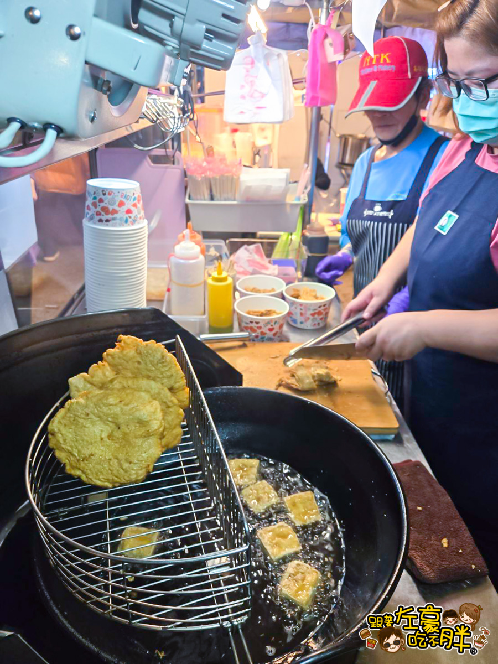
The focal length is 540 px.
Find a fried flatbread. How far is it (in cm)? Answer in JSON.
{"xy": [108, 435], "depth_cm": 72.5}
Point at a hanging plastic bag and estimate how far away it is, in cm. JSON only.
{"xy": [323, 64], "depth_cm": 153.3}
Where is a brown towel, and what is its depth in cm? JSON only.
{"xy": [437, 530], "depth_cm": 77.9}
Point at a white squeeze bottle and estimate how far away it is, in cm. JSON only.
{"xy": [186, 279], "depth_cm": 130.4}
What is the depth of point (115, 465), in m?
0.709
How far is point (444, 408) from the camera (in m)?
1.165
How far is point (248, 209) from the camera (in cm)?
165.4
